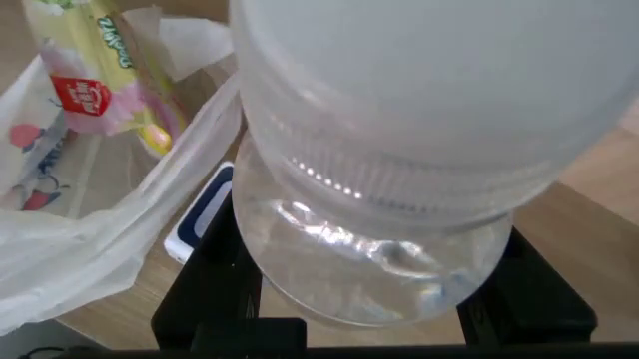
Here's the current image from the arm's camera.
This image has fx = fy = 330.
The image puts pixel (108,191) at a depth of 34.5 cm.
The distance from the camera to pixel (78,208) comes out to 33.8 cm.
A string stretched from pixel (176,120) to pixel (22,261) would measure 16.7 cm.
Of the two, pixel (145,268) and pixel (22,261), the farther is pixel (145,268).
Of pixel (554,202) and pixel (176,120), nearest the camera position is pixel (176,120).
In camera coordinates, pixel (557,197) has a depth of 49.3 cm.
